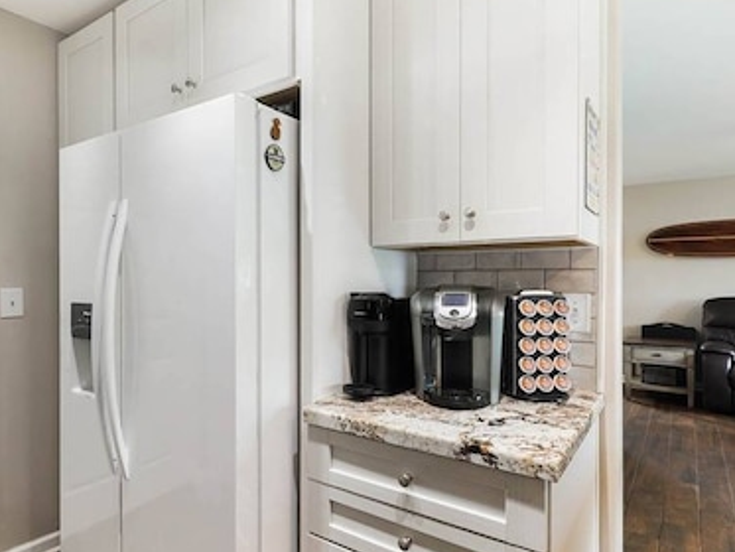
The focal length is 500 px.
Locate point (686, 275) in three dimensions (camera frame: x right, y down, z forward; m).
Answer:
(3.52, 0.01, 5.71)

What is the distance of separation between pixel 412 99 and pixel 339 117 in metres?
0.24

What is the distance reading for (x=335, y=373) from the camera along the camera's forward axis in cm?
147

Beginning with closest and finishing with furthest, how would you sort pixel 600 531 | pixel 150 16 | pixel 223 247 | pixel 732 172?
pixel 223 247 → pixel 600 531 → pixel 150 16 → pixel 732 172

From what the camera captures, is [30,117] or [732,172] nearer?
[30,117]

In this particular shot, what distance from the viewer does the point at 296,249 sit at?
4.69 ft

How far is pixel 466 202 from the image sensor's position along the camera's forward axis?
1464 mm

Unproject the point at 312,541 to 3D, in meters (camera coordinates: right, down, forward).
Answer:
(-0.15, 0.73, 1.32)

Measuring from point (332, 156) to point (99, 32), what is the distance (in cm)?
130

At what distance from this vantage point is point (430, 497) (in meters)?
1.12

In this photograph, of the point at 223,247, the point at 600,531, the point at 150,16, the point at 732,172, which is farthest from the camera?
the point at 732,172

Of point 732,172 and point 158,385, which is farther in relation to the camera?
point 732,172

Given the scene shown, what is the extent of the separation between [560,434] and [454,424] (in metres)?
0.23

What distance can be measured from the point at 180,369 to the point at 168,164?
57cm

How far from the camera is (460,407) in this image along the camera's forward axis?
1312 mm

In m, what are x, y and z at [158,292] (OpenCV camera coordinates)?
(-0.60, 0.05, 1.40)

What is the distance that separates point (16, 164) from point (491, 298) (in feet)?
6.68

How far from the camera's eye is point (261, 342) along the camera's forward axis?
4.27 ft

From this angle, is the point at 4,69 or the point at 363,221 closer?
the point at 363,221

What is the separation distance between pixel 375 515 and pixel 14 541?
1.81m

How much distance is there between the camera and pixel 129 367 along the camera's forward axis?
1458mm

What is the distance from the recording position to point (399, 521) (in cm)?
116

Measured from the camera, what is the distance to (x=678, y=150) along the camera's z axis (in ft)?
15.2
